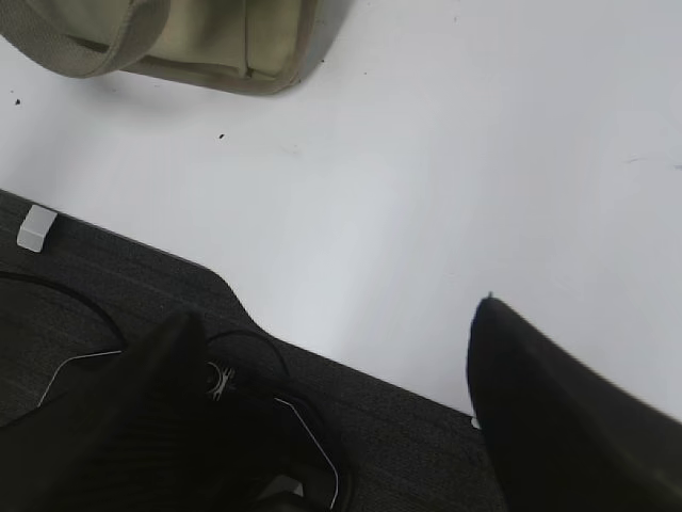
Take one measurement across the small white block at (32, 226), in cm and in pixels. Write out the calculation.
True size ≈ 5.8 cm
Edges: (22, 222), (48, 234)
Size in pixels = √((48 − 22)² + (234 − 222)²) = 29 px
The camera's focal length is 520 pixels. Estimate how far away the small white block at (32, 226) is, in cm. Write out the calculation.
Depth = focal length × true size ÷ size in pixels = 520 × 5.8 ÷ 29 = 104.0 cm
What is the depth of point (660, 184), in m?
0.323
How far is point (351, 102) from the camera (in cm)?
35.3
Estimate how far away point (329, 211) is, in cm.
33.3
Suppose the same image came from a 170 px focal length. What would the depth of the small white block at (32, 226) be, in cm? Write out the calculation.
Depth = focal length × true size ÷ size in pixels = 170 × 5.8 ÷ 29 = 34.0 cm
